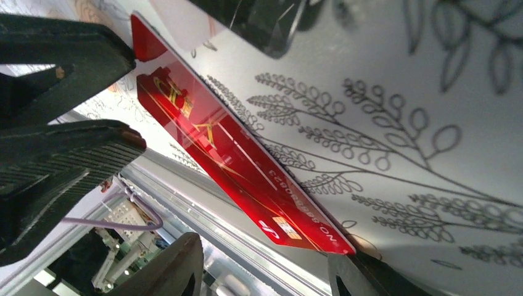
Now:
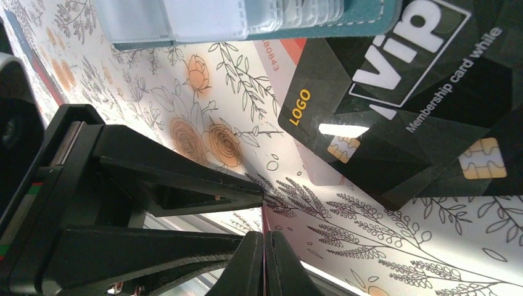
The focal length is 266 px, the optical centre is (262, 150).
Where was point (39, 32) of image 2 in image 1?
out of view
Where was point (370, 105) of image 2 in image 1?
out of view
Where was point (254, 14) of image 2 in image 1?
out of view
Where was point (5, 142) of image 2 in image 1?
moved
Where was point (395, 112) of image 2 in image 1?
out of view
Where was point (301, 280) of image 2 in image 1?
on the gripper
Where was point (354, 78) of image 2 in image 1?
out of view
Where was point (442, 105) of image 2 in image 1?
moved
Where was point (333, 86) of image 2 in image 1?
out of view
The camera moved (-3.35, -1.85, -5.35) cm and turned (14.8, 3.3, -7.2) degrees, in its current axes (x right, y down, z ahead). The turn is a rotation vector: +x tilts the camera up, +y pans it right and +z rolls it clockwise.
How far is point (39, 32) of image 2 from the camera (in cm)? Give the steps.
Match in image 1: out of view, so can't triangulate
Depth by eye ≈ 30.0 cm
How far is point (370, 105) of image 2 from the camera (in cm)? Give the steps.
Match in image 1: out of view, so can't triangulate
Depth by eye ≈ 7.8 cm
